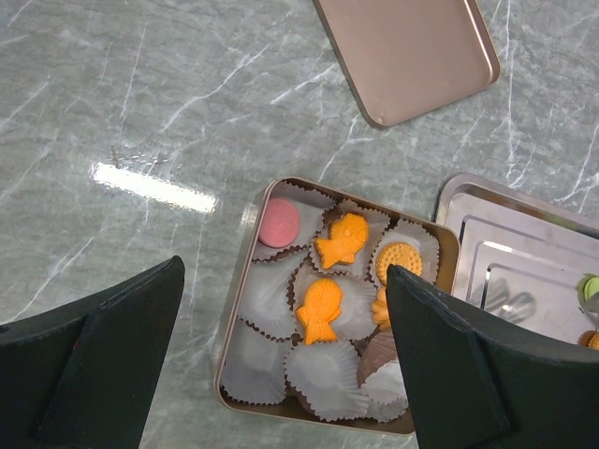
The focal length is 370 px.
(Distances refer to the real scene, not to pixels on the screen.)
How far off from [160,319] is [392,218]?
0.846 feet

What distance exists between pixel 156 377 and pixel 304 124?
0.919 ft

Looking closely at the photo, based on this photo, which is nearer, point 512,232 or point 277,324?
point 277,324

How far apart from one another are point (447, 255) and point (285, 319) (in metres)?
0.159

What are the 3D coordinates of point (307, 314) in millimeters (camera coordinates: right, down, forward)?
(8, 76, 316)

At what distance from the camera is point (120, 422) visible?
0.325 ft

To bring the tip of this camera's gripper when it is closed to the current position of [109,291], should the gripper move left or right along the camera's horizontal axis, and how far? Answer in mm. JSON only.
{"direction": "left", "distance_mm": 50}

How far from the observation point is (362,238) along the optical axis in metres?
0.343

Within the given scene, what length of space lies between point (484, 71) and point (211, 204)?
344 mm

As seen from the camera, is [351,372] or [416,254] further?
[416,254]

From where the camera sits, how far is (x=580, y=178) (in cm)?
45.4

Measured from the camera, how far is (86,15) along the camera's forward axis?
0.997ft

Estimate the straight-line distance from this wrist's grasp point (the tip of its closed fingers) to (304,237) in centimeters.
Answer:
17.9

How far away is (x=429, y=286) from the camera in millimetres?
115

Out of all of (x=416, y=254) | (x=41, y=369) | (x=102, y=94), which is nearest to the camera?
(x=41, y=369)

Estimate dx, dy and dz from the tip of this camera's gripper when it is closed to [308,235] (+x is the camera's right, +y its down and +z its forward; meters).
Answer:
(0.015, -0.010, 0.179)

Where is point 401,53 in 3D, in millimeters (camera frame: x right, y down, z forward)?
(110, -184, 387)

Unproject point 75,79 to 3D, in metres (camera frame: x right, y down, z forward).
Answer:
(-0.184, -0.121, 0.299)

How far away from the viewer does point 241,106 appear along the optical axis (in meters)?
0.337

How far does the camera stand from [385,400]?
294 millimetres

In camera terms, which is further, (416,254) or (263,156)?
(416,254)

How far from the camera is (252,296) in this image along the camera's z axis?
325mm

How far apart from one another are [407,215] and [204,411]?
24.7 centimetres

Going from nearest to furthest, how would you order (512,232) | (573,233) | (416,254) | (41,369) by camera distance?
1. (41,369)
2. (416,254)
3. (512,232)
4. (573,233)

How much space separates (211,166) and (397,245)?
0.191 meters

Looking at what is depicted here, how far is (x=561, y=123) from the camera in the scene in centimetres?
45.0

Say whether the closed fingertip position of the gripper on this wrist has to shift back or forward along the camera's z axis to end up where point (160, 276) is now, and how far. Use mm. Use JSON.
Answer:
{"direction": "back", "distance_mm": 24}
